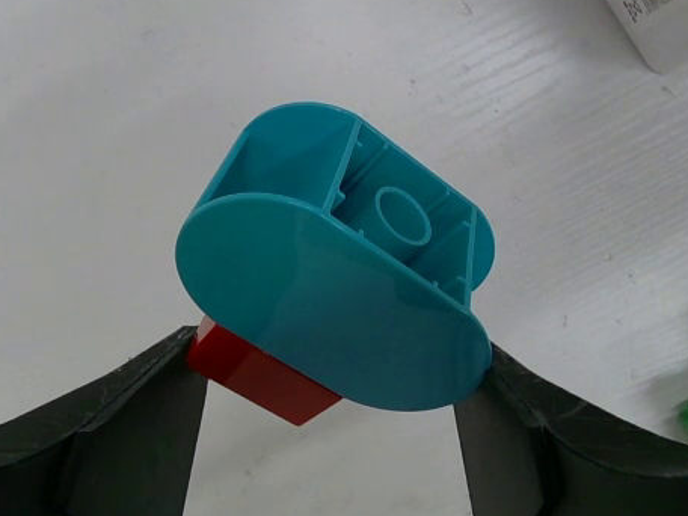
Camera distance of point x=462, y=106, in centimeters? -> 23.0
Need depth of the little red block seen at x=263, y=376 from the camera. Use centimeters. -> 12.7
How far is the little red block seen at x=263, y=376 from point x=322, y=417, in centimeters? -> 13.0
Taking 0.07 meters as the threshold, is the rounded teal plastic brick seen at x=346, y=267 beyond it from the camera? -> yes
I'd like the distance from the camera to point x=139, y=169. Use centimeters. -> 25.9
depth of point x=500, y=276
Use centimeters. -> 23.1
